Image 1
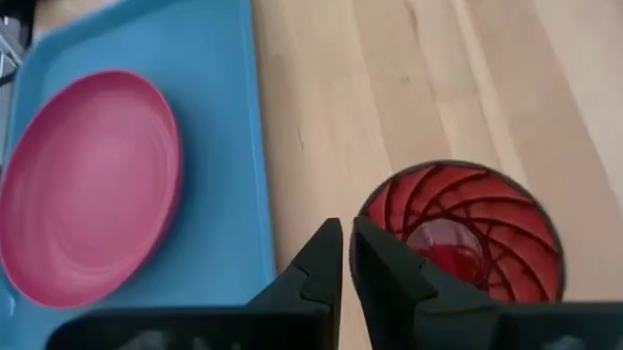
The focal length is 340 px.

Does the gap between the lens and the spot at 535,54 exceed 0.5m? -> No.
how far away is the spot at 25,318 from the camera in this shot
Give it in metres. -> 0.373m.
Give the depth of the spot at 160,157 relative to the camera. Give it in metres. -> 0.350m.
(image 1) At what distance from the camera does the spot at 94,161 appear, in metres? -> 0.384m.
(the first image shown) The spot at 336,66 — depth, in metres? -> 0.313m.
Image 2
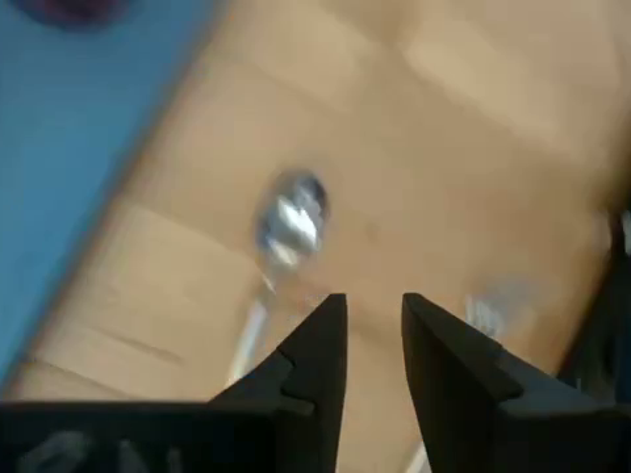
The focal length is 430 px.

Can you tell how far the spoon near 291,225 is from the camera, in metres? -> 0.245m.
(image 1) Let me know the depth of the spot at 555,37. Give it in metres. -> 0.253m.
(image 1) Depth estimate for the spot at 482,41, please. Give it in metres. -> 0.272m.
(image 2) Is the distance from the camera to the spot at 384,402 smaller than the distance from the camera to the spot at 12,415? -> No.
